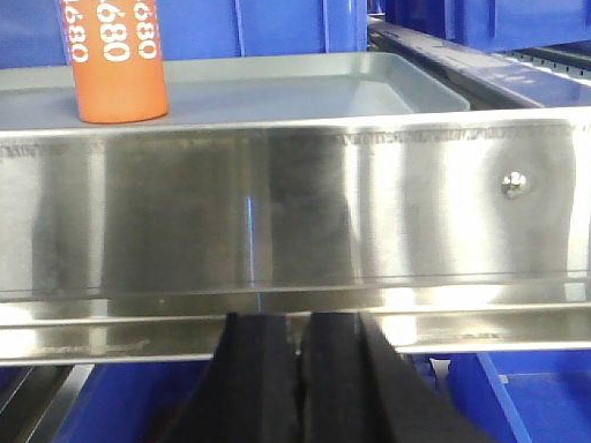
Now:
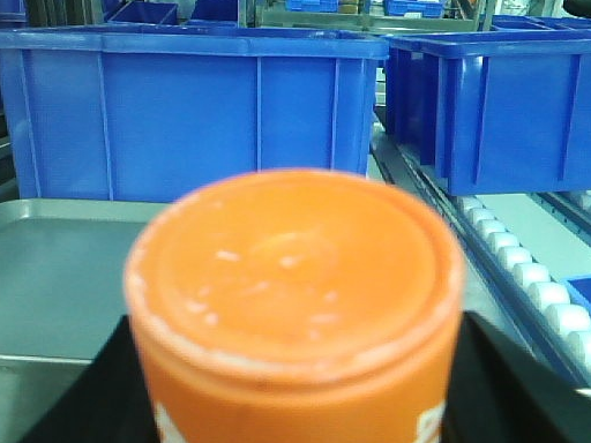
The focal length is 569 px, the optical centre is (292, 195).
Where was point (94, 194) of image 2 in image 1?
[48, 60]
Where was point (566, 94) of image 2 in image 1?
out of view
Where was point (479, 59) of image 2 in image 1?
out of view
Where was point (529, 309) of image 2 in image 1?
hidden
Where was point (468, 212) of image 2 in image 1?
hidden
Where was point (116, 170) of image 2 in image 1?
hidden
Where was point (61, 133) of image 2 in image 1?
out of view
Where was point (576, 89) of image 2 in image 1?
out of view
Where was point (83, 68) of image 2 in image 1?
out of view
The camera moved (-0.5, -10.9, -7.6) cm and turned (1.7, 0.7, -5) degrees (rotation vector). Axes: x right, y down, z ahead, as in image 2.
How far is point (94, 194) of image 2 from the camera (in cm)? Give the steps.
Same point in image 1: (48, 60)
Lens distortion: small
With the camera's turn undone = (48, 60) rotated by (-1.7, -0.7, 5) degrees = (53, 56)
Shift in y = 56 − 194 = -138 px
Pixels from centre = 56 − 195 = -139 px
Depth = (focal length × move down − pixels from centre × move ahead) ÷ shift = (569 × (-10.9) − (-139) × (-7.6)) ÷ (-138) = (-6202.1 − 1056.4) ÷ (-138) = -7258.5 ÷ (-138) = 52.6 cm
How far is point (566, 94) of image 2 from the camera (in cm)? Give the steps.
Same point in image 1: out of view, so can't triangulate
Depth ≈ 63.0 cm
